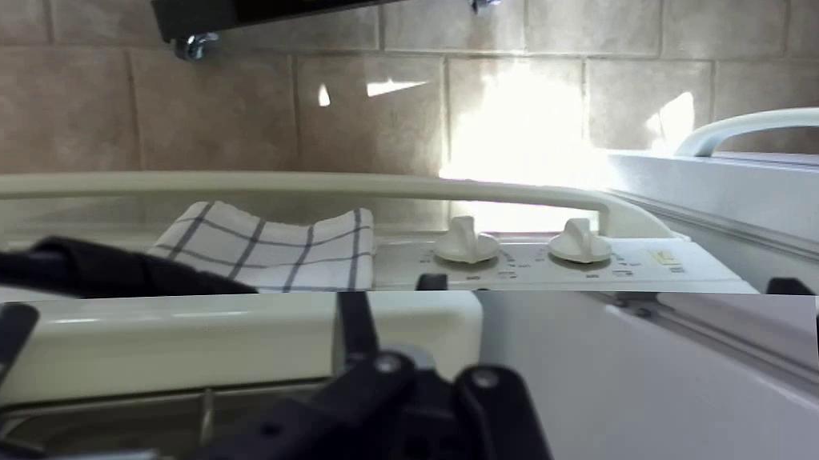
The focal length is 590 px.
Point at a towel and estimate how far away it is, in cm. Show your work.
Position in the image: (279, 257)
Endpoints: (156, 243), (373, 253)
Size in the image = sqrt((373 - 156)^2 + (253 - 243)^2) = 217 px
True size: about 14.1 cm
Distance = focal length * true size / size in the image = 590 * 14.1 / 217 = 38.3 cm
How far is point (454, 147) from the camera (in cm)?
126.8
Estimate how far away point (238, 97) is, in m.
1.181
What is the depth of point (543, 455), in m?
0.081
